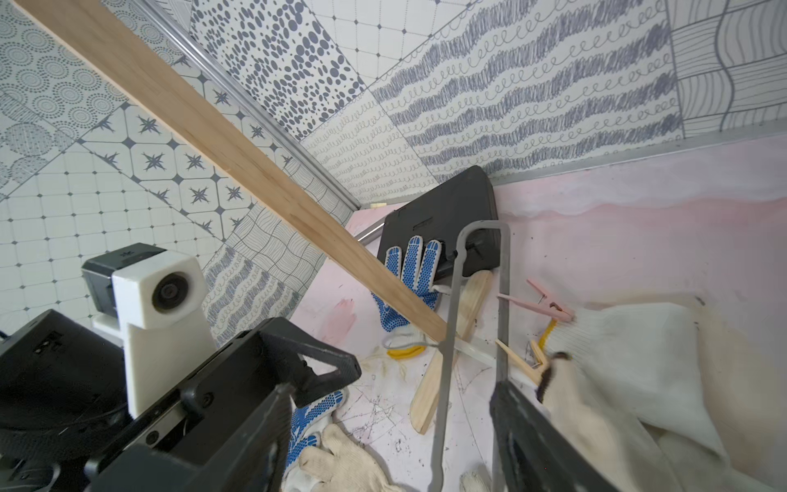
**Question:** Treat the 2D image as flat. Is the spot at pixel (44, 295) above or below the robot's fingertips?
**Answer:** Above

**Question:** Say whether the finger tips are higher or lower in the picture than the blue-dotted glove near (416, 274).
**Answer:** Lower

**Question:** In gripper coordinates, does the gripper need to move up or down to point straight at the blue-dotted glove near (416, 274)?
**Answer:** down

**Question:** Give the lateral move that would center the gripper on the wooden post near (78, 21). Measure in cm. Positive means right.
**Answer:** -15.8

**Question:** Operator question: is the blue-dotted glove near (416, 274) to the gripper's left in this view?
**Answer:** No

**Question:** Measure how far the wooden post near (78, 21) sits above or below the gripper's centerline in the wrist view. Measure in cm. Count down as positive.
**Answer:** -11.8

